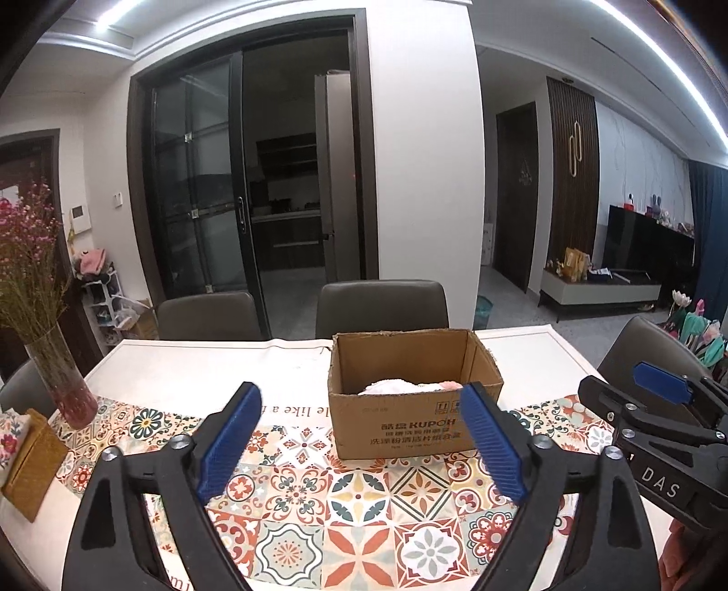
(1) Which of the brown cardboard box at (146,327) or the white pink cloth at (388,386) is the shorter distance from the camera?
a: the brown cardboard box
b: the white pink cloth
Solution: b
